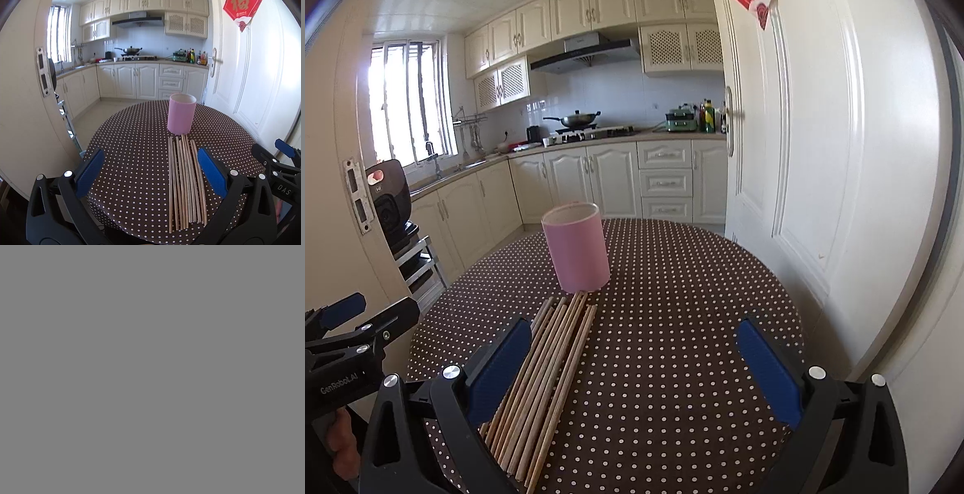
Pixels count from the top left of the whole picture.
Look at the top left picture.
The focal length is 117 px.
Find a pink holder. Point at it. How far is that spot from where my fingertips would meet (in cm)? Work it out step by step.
Where the fingertips would meet: at (151, 146), depth ≈ 13.1 cm
Pink holder: at (181, 117), depth ≈ 31.3 cm
Forward = object depth - fingertip depth = 31.3 - 13.1 = 18.2 cm
Right of the fingertips ≈ 8.2 cm
Down from the fingertips ≈ -3.3 cm
Distance = √(forward² + right² + down²) = √(18.2² + 8.2² + (-3.3)²) = 20.2 cm
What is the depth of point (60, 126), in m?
0.28
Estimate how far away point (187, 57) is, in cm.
176.3
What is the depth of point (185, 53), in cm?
177.6
